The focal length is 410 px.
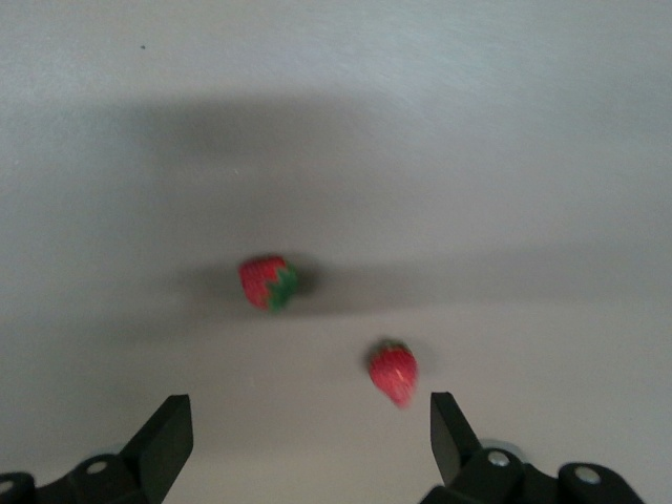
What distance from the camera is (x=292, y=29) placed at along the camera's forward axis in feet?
0.675

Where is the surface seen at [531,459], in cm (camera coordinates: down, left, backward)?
(16.2, -15.2, -31.7)

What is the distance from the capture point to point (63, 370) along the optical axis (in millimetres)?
282

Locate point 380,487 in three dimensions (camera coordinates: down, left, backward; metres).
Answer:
(0.190, -0.034, -0.328)

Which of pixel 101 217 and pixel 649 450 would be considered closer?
pixel 101 217

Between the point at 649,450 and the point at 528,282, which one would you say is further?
the point at 649,450

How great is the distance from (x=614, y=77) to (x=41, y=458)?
1.523ft

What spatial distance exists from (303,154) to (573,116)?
150 millimetres

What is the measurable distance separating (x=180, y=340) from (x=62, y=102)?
15.7 cm

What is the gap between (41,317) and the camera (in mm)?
267

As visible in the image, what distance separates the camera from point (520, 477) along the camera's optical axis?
0.320 ft

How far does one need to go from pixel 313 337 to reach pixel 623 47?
24.1cm

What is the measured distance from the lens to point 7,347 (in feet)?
0.902

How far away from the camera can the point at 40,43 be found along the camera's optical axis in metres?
0.207

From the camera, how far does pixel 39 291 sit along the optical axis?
0.851 ft

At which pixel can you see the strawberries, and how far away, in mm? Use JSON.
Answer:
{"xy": [269, 284], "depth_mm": 236}

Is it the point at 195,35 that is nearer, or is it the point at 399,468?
the point at 195,35

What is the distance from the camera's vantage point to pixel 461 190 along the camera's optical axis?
0.775 ft
